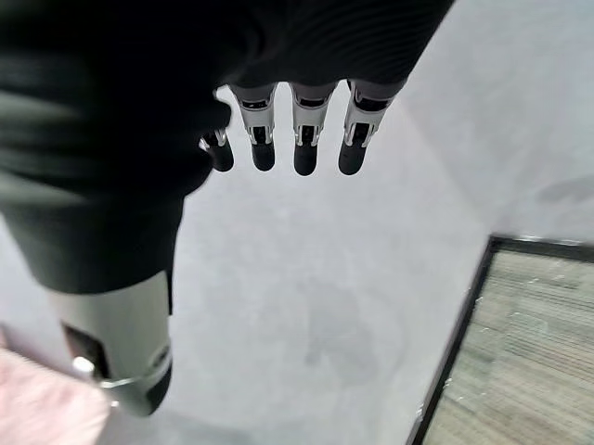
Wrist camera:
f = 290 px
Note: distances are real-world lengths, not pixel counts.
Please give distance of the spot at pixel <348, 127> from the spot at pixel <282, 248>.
Around 310 mm
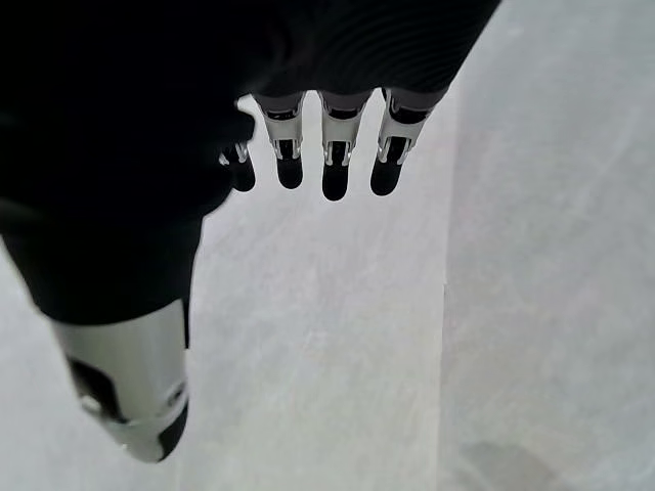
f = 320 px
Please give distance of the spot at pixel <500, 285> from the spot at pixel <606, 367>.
Around 114 mm
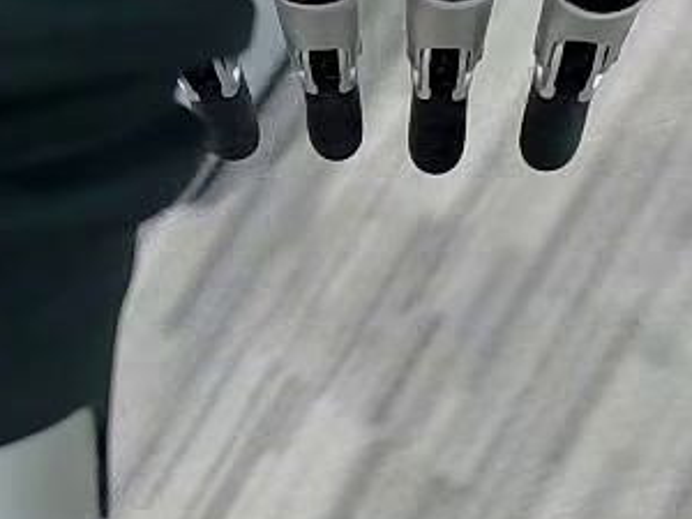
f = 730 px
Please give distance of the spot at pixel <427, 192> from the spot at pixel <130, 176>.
Around 689 mm
